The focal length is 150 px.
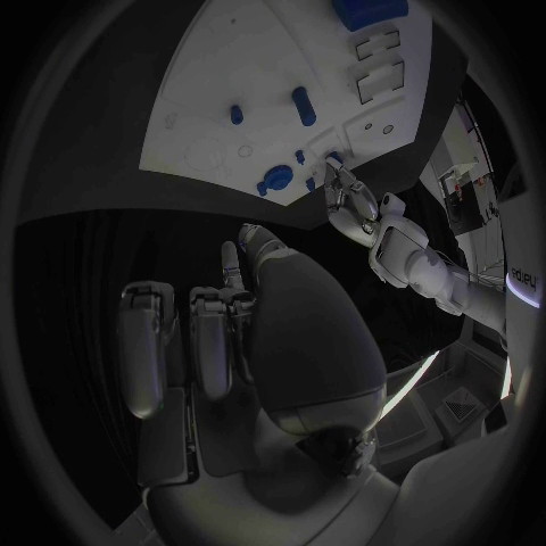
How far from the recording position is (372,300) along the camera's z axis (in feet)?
2.88

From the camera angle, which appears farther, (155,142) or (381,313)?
(381,313)

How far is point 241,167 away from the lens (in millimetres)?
250

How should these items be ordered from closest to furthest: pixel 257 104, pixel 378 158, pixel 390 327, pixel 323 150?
pixel 257 104, pixel 323 150, pixel 378 158, pixel 390 327

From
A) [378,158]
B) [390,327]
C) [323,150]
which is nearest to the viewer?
[323,150]

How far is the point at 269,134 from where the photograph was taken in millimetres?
179

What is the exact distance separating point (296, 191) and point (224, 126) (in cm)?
28.1

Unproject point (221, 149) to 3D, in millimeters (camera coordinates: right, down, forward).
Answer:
(-72, -149, 195)

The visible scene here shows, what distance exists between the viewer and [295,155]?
251 mm

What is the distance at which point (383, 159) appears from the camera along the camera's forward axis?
0.29m

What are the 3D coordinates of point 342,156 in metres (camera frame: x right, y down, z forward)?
(0.154, -0.195, 0.261)

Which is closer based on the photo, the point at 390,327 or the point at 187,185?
the point at 187,185

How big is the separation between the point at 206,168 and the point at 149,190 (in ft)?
0.37

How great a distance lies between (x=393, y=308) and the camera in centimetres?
83.2

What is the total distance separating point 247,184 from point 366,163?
30.1 centimetres

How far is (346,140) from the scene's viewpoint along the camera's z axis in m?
0.22

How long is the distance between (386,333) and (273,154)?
115.2 centimetres

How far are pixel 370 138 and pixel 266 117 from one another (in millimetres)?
210

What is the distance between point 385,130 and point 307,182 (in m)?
0.20

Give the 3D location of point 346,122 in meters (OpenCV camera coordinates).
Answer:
(0.124, -0.195, 0.182)

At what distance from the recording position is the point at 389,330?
0.85m

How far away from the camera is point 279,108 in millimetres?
141

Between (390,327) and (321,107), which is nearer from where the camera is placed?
(321,107)
